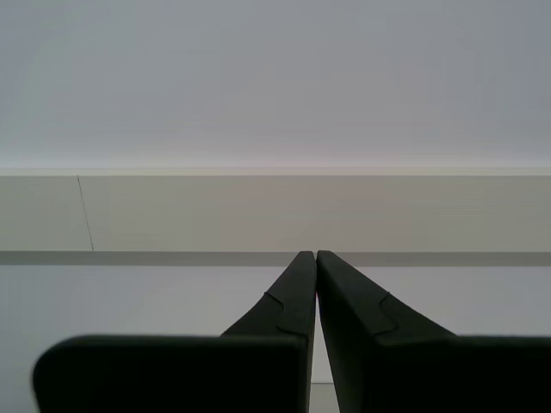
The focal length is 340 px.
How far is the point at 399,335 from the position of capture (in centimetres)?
5.6

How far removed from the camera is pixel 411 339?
2.16 inches

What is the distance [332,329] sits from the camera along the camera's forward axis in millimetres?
81

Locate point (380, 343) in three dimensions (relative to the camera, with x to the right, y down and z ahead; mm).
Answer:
(17, 22, 54)

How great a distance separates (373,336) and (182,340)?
3.6 centimetres

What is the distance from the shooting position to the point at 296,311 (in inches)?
2.52

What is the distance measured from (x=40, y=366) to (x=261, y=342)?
0.023m

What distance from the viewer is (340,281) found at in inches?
3.08

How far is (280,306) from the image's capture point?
0.216 ft

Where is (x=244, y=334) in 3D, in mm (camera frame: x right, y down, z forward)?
(-5, 21, 55)

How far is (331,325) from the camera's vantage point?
82 millimetres

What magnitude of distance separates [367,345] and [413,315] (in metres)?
0.012

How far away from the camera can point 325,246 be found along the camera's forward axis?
1.481ft

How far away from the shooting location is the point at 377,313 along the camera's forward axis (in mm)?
63

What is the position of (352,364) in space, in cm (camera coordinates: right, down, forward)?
(1.5, 3.2, 6.7)
